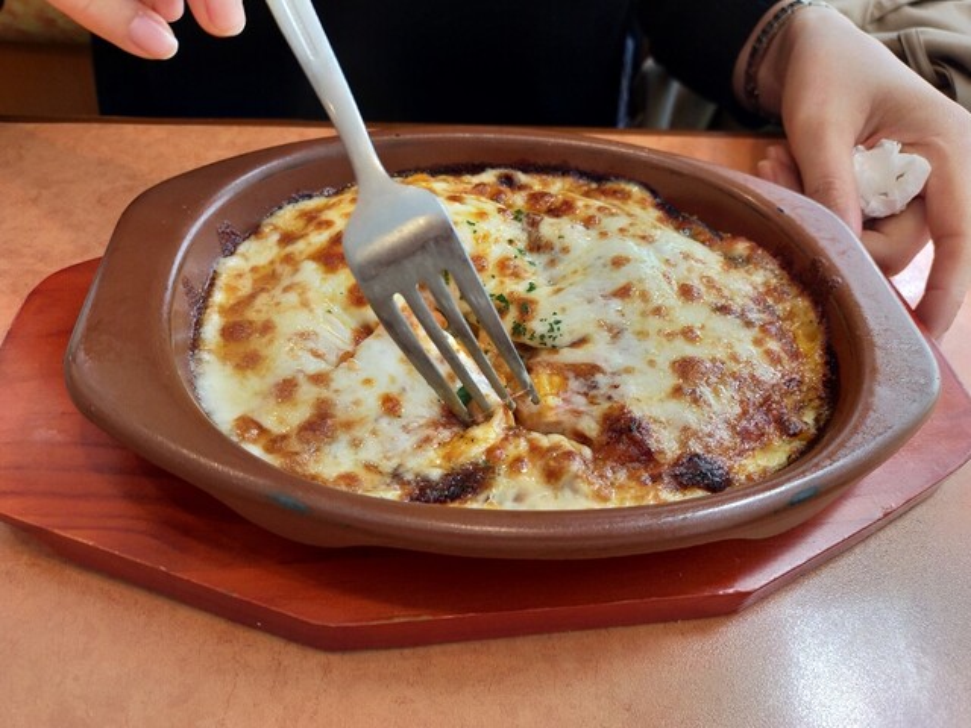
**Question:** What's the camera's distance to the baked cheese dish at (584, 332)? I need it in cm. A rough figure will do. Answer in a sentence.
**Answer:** It's roughly 37 cm from the lens.

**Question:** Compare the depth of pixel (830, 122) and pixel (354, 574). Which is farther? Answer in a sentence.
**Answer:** Pixel (830, 122) is deeper.

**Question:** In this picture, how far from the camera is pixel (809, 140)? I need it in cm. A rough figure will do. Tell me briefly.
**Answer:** Estimated at 45 cm.

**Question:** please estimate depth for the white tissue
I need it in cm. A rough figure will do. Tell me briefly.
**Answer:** Close to 44 cm.

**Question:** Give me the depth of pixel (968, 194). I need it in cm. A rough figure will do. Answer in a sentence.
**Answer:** I'd estimate 43 cm.

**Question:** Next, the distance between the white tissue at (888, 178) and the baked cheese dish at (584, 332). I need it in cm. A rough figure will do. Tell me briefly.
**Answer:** Straight line: 14 cm.

